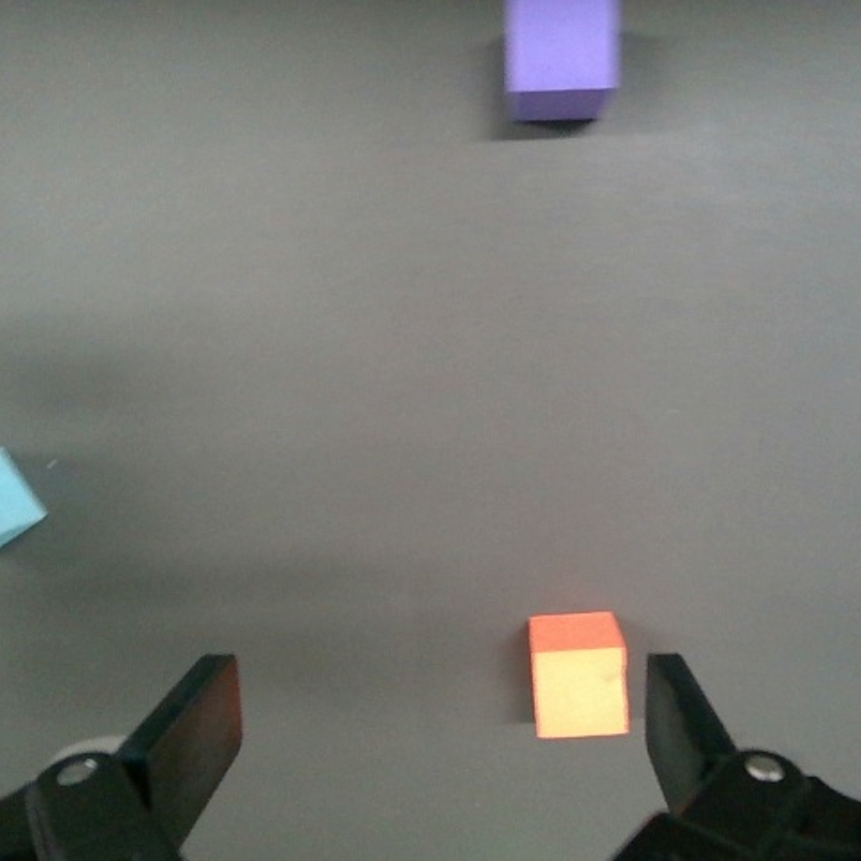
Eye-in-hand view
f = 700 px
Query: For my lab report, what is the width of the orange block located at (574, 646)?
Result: About 0.062 m, judging by the image.
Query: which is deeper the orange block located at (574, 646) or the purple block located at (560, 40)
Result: The orange block, it's more distant.
